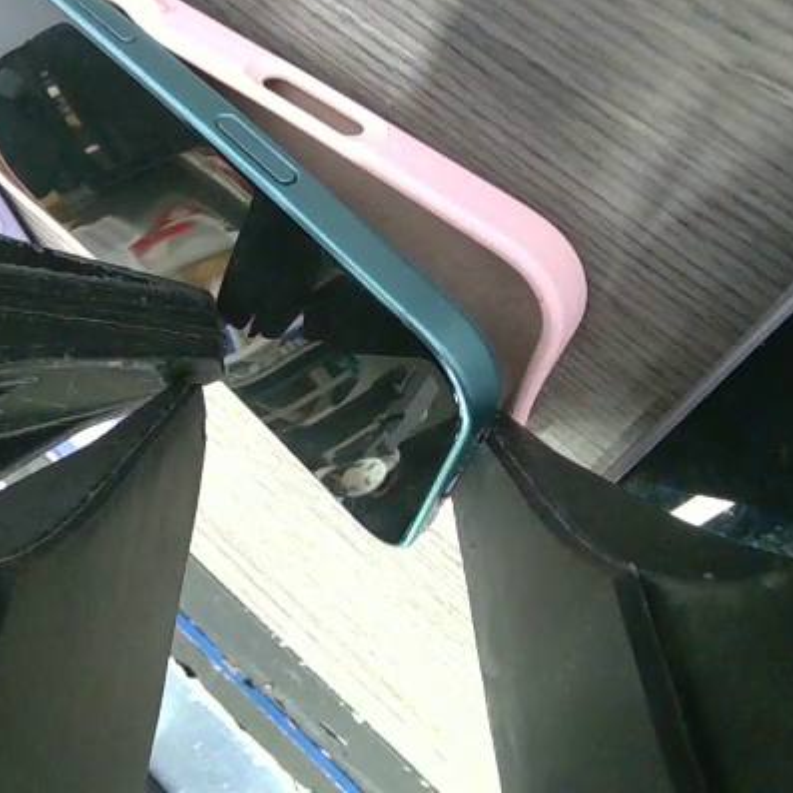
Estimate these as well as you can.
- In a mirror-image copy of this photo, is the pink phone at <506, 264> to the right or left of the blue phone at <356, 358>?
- left
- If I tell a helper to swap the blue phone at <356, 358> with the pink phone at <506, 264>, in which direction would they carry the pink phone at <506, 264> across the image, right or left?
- left
